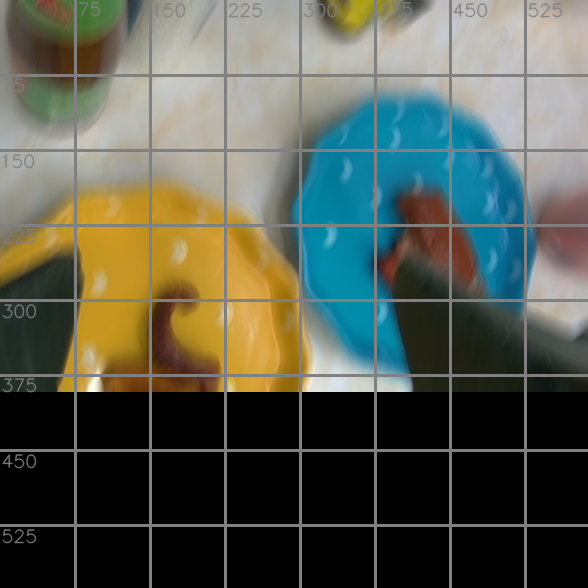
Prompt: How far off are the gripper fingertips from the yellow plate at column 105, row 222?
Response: 7.2 in

